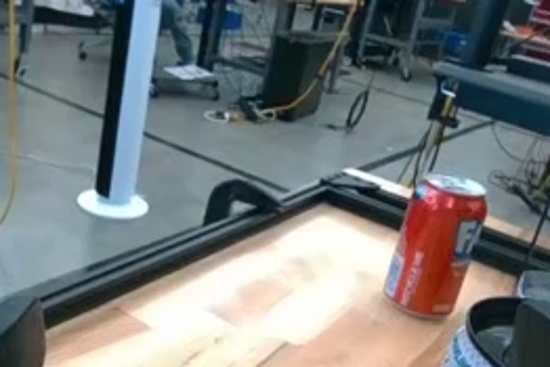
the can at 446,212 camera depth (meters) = 0.584
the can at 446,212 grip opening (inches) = 2.5
